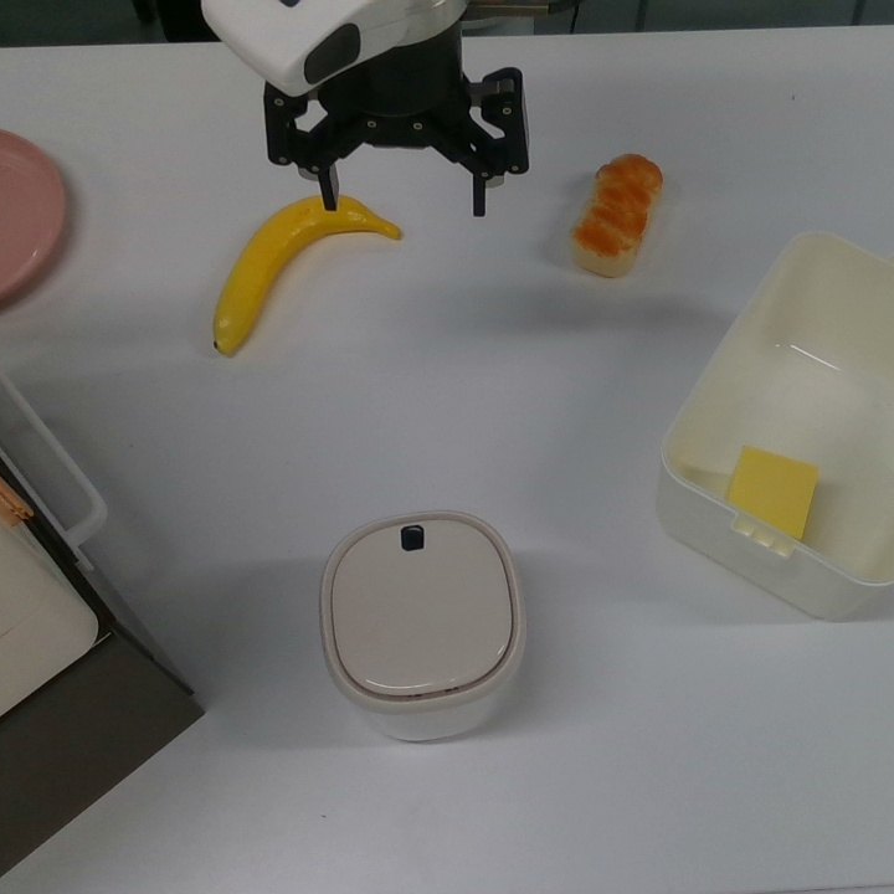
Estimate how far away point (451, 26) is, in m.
0.56
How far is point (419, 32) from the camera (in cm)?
52.7
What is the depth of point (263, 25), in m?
0.49
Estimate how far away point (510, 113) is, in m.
0.61
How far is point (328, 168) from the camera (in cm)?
67.5
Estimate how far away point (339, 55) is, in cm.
51.1
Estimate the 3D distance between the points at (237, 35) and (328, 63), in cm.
4.1
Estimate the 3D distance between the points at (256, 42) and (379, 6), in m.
0.06
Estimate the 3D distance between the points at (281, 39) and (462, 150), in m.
0.16
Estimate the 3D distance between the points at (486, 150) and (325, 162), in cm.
9.4
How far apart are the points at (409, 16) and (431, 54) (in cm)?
3.9
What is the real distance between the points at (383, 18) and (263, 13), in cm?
5.3
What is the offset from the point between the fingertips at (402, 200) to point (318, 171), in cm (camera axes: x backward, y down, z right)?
3.9, -0.8, -4.5
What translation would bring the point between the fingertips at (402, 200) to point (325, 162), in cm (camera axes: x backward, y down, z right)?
5.0, -1.2, -3.9
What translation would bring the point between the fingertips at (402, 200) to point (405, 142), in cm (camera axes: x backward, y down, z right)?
6.4, -1.9, 1.0
